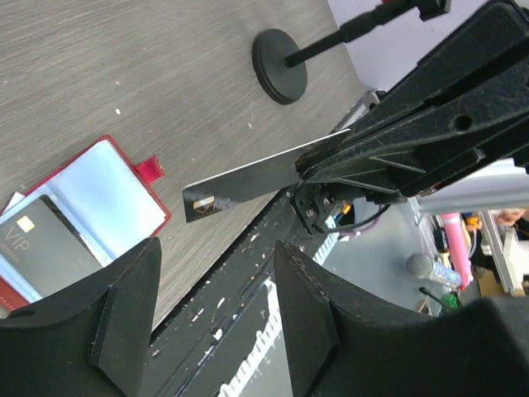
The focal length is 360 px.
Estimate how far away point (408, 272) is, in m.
0.737
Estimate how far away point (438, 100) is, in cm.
18.5
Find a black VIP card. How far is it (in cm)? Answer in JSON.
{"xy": [38, 241], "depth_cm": 27.6}
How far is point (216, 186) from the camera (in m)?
0.181
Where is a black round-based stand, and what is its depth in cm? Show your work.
Location: (282, 78)
Edge pixels: (266, 30), (292, 102)
Apparent size = sqrt((292 - 266)^2 + (102 - 30)^2) = 77 px
Real size: about 10.6 cm
Depth = focal length * real size / apparent size = 360 * 10.6 / 77 = 49.6 cm
